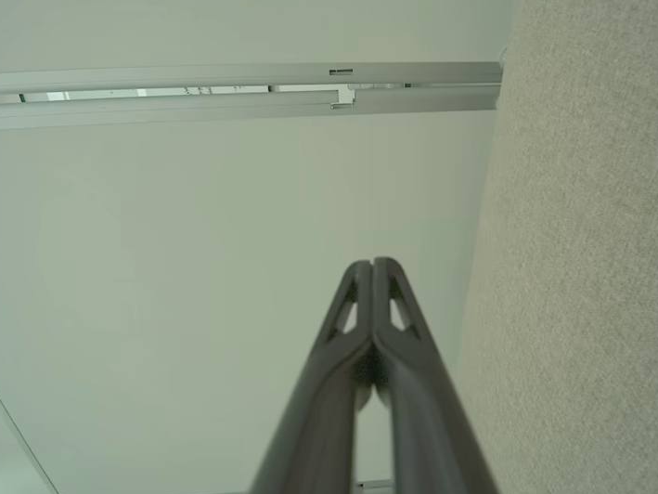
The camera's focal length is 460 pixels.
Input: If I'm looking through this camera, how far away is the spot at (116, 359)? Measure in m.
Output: Roughly 0.908 m from the viewpoint.
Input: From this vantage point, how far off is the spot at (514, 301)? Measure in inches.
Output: Estimated at 12.4 in.
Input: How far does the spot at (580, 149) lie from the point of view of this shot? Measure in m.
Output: It's roughly 0.220 m from the lens.
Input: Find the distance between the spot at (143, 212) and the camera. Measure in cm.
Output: 74.9 cm or so.
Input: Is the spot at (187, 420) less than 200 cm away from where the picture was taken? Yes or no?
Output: yes
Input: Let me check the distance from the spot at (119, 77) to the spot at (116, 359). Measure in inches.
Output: 21.3 in
